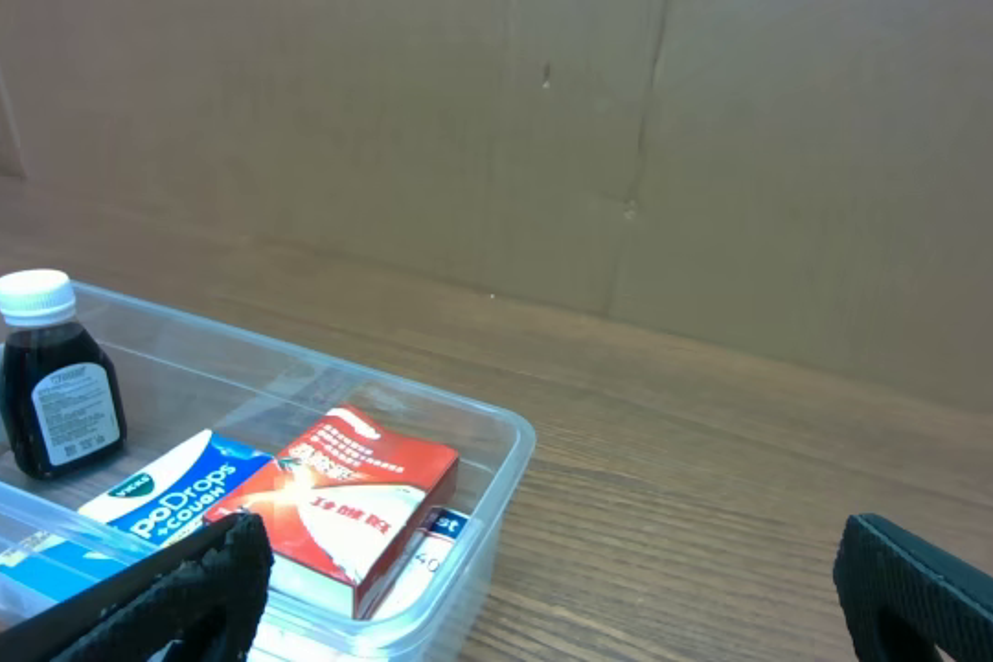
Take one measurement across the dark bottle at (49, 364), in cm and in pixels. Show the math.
True size ≈ 11.1 cm
Edge pixels: (21, 272), (80, 466)
Size in the image = √((80 − 21)² + (466 − 272)²) = 203 px
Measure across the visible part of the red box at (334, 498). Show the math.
True size ≈ 7.2 cm
Edge pixels: (275, 456), (409, 551)
Size in the image = √((409 − 275)² + (551 − 456)²) = 164 px
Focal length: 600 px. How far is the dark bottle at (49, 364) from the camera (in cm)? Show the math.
Distance from the camera = focal length × true size / size in the image = 600 × 11.1 / 203 = 32.8 cm
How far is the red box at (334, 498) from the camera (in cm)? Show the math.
Distance from the camera = focal length × true size / size in the image = 600 × 7.2 / 164 = 26.3 cm
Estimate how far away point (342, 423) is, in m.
0.290
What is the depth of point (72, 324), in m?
0.319
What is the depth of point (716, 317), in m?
0.616
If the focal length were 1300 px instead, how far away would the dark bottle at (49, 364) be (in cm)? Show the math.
Distance from the camera = focal length × true size / size in the image = 1300 × 11.1 / 203 = 71.1 cm
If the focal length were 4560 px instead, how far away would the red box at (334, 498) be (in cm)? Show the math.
Distance from the camera = focal length × true size / size in the image = 4560 × 7.2 / 164 = 200.2 cm
